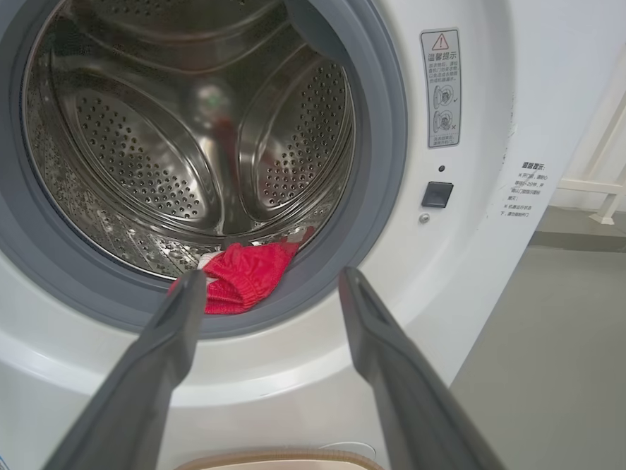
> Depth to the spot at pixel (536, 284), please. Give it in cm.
120.6
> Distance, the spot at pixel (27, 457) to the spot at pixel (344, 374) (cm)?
38.7
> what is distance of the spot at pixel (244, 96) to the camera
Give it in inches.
22.1
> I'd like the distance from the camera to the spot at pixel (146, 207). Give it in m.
0.629
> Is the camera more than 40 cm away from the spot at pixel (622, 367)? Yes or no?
Yes.
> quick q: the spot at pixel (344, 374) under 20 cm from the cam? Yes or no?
No.
